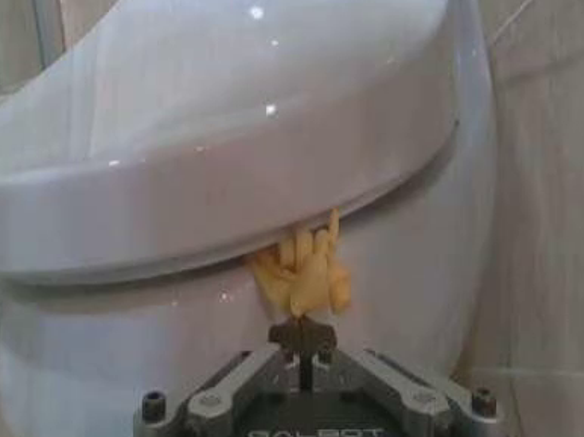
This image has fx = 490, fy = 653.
Estimate the camera's range to pixel (109, 191). [centimetres]
Answer:
about 20.1 centimeters
Depth estimate for pixel (338, 310), please. [centimetres]
Answer:
about 22.8 centimeters
the depth at pixel (85, 342) in centimetres?
Answer:
about 22.5 centimeters
Estimate how far from the lens pixel (363, 209) is. [centimetres]
Answer:
about 24.8 centimeters
How far away does pixel (569, 71) sit from the point where this was shot in centimetres?
Answer:
about 75.8 centimeters
Camera-to-pixel (389, 236) range in centimetres?
Answer:
about 26.4 centimeters
How far away from the viewer does pixel (374, 147) sit in centimetres?
Answer:
about 24.6 centimeters
Find the distance between pixel (363, 209) and pixel (338, 310). [centimetres]
Answer:
about 4.3 centimeters
